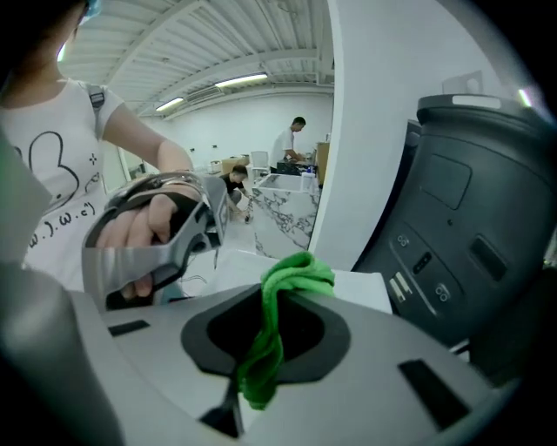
1. So how far is the bunched green cloth near <296, 279> from pixel <370, 169>, in cm? Digits only.
49.2
2. Checking: how far is pixel <224, 275> from pixel <285, 287>, in cm? Digits only.
31.7
3. the camera and the bunched green cloth near <296, 279> less than 5cm apart?
Nope.
4. I need to know if pixel <189, 138> is closer than 300cm to the camera.
Nope.
